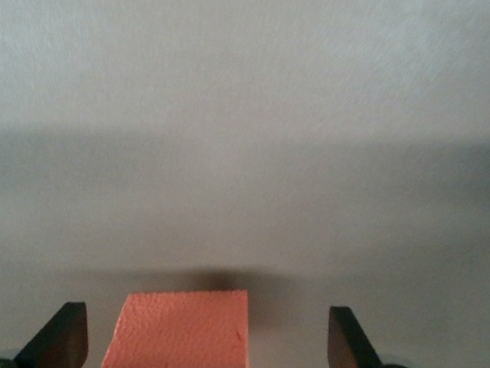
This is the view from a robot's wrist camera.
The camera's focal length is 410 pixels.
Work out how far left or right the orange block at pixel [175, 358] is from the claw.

1.1 cm left

